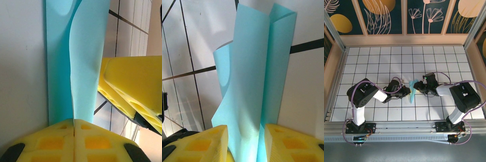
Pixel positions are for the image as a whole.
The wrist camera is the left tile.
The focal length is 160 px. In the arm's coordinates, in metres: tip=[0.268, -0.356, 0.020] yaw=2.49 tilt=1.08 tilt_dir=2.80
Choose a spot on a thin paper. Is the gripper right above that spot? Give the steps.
Thin paper: pixel (84, 53)
Where the gripper would land: (57, 122)
Gap right in the image: about 0.016 m
Gap up in the image: about 0.042 m
Image right, in the arm's axes = (cos(yaw), sin(yaw)) = (cos(2.49), sin(2.49)) = (-0.795, 0.606)
Image up, in the arm's axes = (-sin(yaw), cos(yaw)) = (-0.606, -0.795)
Move = gap right * image right + gap up * image up = 0.016 * (-0.795, 0.606) + 0.042 * (-0.606, -0.795) = (-0.038, -0.024) m
Target = tip + move = (0.268, -0.356) + (-0.038, -0.024) = (0.230, -0.380) m
Length of the move = sqrt((-0.038)^2 + (-0.024)^2) = 0.045 m
Lined up (within 0.02 m)? 0.045 >= 0.02, so no
